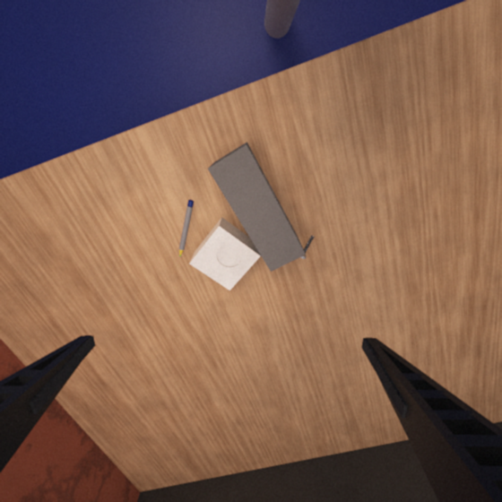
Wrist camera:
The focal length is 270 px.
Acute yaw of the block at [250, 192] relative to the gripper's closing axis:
60°
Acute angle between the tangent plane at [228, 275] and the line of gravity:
90°
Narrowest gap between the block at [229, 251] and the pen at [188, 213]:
0.017 m
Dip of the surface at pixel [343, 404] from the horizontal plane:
0°
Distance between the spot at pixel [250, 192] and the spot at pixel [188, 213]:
0.121 m
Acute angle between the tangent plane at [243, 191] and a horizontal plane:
0°
